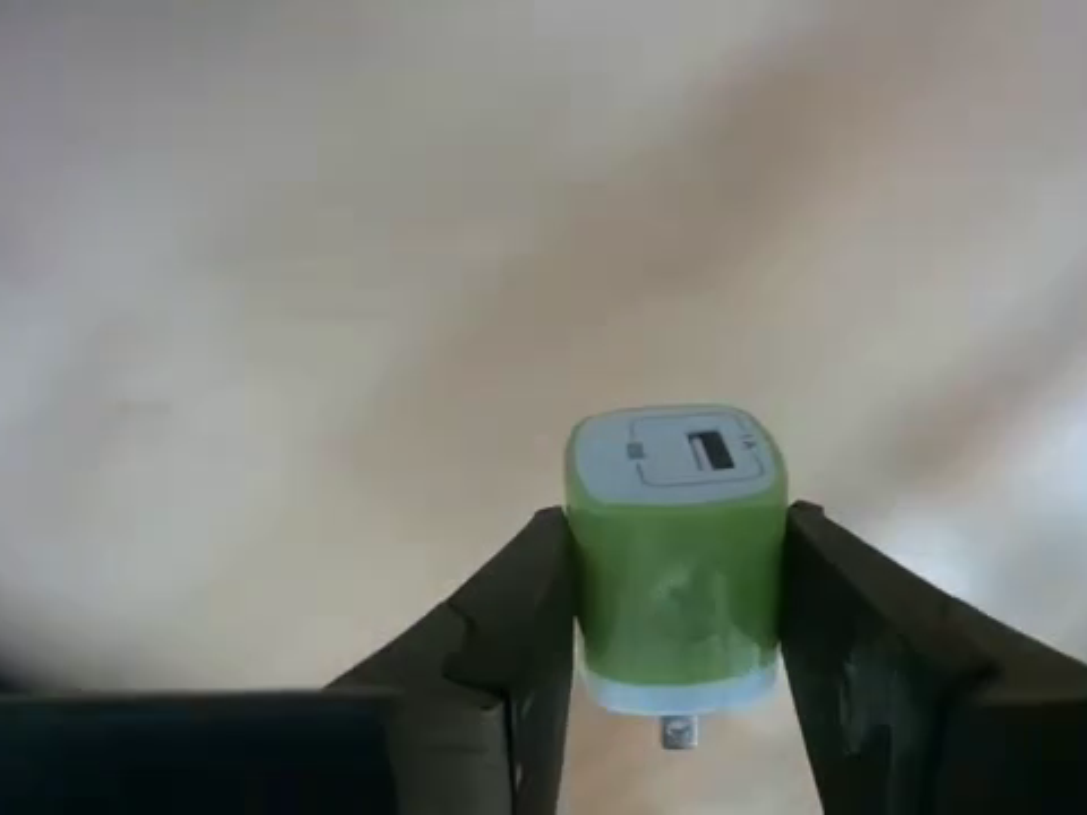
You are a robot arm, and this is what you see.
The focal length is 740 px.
> I need the width of the green charger block located at 675,467. (in inches) Use a full sentence.
Edge to edge, the green charger block located at 675,467 spans 1.0 inches.
> What's the distance to the green charger block located at 675,467 from the camera position? (in inches) Use a full sentence.
The estimated depth of the green charger block located at 675,467 from the camera is 3.8 inches.
> what length is the green charger block located at 675,467
(in inches) Use a full sentence.
The object referred to as the green charger block located at 675,467 is roughly 1.7 inches long.
